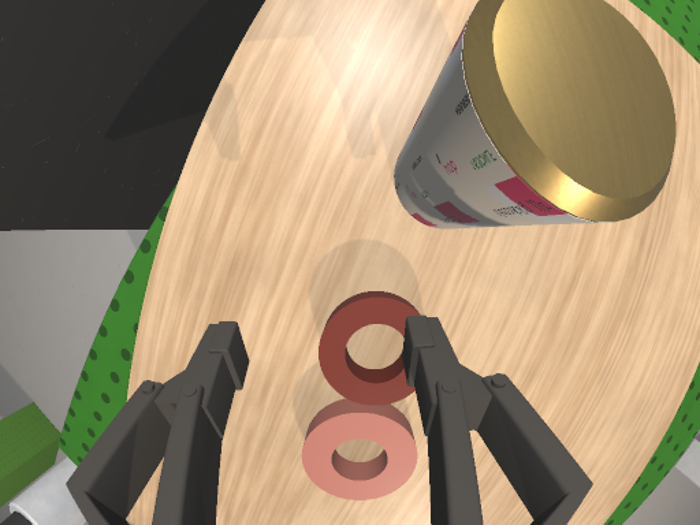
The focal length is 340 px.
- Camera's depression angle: 85°
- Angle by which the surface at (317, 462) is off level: 0°
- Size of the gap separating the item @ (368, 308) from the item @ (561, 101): 40 mm
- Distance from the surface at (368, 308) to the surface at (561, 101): 132 mm
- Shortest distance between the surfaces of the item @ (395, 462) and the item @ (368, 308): 5 mm
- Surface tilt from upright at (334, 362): 90°
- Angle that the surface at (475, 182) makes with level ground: 90°
